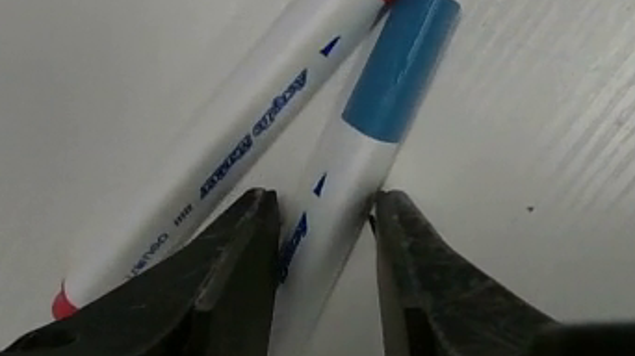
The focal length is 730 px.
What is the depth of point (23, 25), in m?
0.144
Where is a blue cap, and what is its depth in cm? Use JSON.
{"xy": [387, 95], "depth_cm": 13.7}
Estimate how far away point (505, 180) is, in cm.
14.5
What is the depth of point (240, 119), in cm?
14.4
